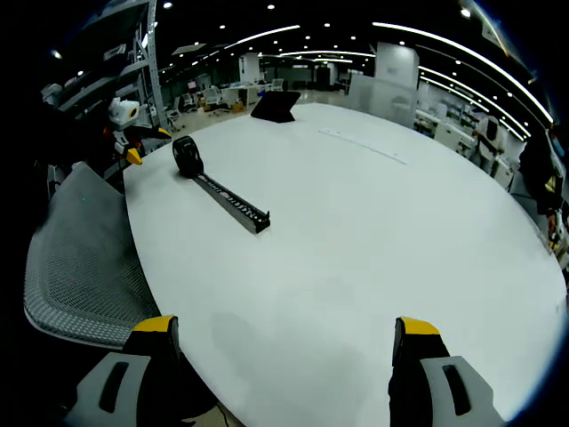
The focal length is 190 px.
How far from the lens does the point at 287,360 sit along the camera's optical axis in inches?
5.40

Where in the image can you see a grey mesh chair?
(76, 258)

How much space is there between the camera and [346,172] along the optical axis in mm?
348

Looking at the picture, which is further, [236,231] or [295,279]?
[236,231]

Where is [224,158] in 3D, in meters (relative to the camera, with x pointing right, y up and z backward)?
(-0.148, 0.159, -0.414)

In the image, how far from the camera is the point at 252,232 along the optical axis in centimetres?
24.5

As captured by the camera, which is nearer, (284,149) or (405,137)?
(284,149)

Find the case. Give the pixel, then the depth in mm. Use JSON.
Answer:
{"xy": [188, 155], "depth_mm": 345}

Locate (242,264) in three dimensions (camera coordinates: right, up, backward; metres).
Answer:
(-0.051, -0.045, -0.210)

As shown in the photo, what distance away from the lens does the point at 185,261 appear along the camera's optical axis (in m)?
0.21

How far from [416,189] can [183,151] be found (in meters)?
0.49

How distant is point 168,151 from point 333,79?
18.863ft

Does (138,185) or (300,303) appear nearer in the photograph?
(300,303)

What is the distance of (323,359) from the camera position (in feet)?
0.45

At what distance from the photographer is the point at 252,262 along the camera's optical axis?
0.21 m

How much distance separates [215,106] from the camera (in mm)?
3815

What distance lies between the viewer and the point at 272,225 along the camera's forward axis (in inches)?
9.91

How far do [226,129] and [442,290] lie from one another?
762 millimetres

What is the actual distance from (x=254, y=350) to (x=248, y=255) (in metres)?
0.11
